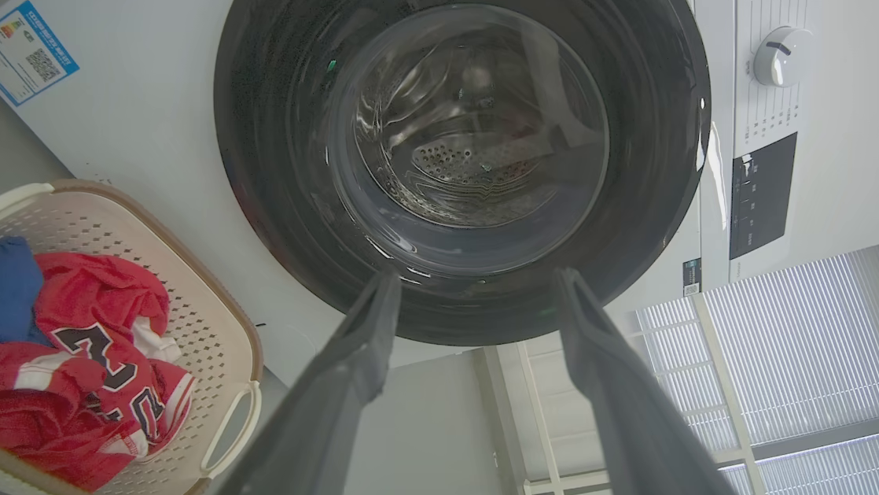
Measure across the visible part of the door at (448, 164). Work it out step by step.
Physical size ≈ 49.4 cm
Edge pixels: (223, 164), (702, 164)
Size in the image = 702 - 223 = 479 px
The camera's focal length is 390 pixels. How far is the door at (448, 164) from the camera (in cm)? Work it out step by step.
Depth = focal length · physical size / size in the image = 390 · 49.4 / 479 = 40.2 cm
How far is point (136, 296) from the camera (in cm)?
41.0
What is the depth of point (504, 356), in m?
2.081
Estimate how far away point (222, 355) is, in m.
0.494
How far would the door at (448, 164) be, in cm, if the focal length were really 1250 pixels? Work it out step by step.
Depth = focal length · physical size / size in the image = 1250 · 49.4 / 479 = 128.9 cm
